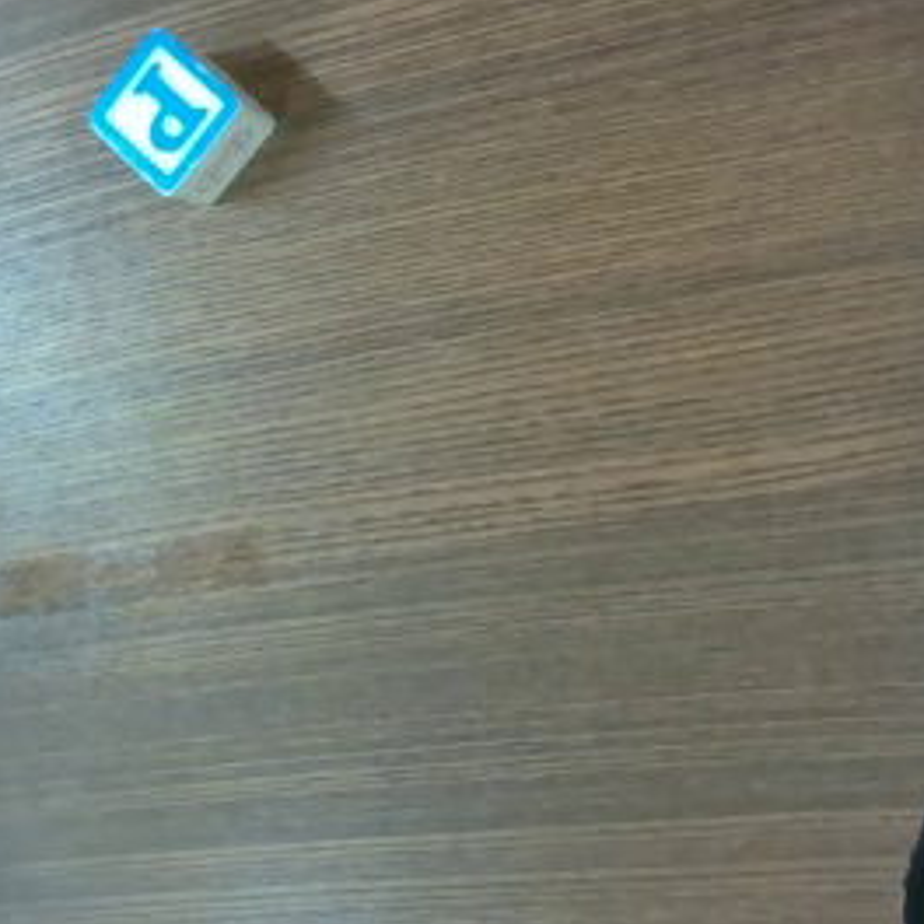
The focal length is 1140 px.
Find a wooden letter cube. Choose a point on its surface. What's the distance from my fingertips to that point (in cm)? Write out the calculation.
Where the fingertips would meet: at (361, 848), depth ≈ 9.5 cm
Wooden letter cube: at (183, 124), depth ≈ 27.3 cm
Forward = object depth - fingertip depth = 27.3 - 9.5 = 17.8 cm
Right of the fingertips ≈ -4.3 cm
Down from the fingertips ≈ -10.9 cm
Straight-line distance = √(forward² + right² + down²) = √(17.8² + (-4.3)² + (-10.9)²) = 21.3 cm
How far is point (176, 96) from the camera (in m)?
0.27
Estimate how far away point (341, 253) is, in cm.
29.8
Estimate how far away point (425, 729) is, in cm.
30.8
